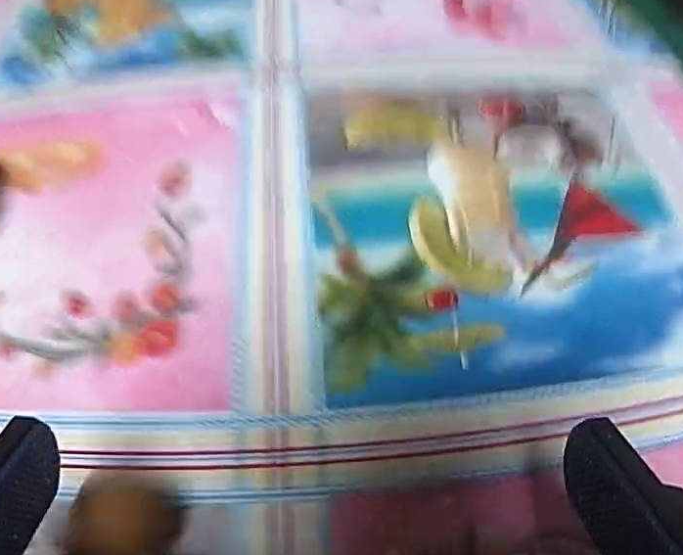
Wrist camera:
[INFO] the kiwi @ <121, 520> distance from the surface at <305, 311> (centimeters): 7
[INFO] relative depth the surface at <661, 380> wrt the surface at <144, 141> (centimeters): -6
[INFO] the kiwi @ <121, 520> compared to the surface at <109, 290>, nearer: kiwi @ <121, 520>
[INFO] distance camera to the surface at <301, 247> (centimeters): 18
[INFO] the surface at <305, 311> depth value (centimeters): 16
